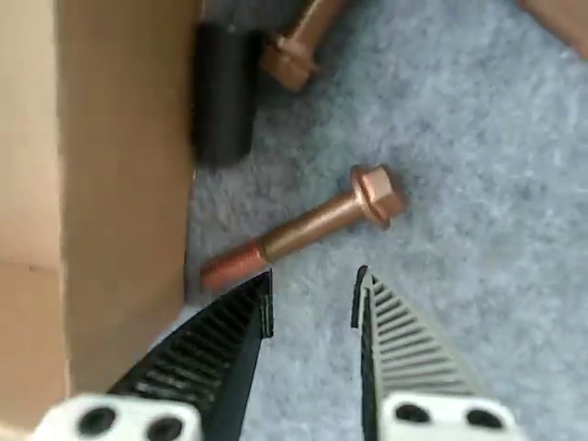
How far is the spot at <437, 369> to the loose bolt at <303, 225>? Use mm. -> 61 mm
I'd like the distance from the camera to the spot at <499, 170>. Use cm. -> 11.9 cm
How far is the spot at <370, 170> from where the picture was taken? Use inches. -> 4.6 in
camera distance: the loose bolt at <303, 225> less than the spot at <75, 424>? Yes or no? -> No
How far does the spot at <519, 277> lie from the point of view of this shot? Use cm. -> 12.7 cm
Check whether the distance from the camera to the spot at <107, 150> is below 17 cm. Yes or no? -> Yes
